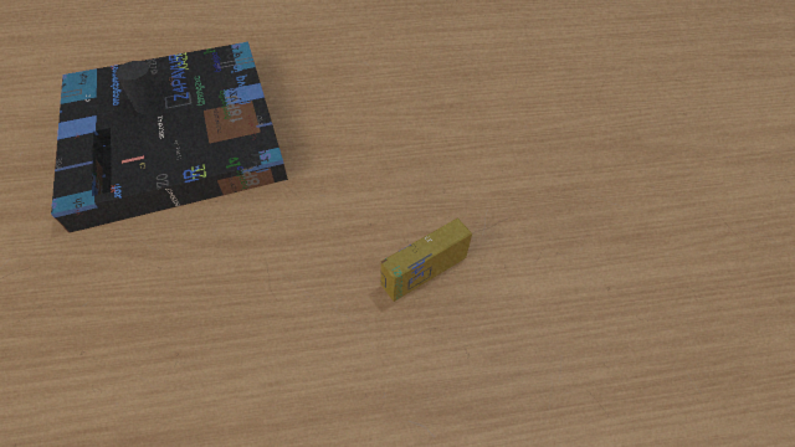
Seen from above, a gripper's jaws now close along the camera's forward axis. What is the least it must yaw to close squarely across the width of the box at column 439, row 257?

34 degrees

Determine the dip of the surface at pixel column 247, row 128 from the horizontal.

0 degrees

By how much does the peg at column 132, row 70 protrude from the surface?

0.028 m

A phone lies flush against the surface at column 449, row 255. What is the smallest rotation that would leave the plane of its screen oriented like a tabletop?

89 degrees

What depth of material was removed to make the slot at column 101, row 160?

0.013 m

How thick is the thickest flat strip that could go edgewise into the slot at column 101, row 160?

0.011 m

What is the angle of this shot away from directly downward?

36 degrees

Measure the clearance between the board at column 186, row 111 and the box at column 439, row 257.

0.100 m

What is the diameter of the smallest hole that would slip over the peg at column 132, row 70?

0.020 m

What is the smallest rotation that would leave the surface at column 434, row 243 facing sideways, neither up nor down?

90 degrees

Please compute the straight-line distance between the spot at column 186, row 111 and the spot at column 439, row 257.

0.201 m

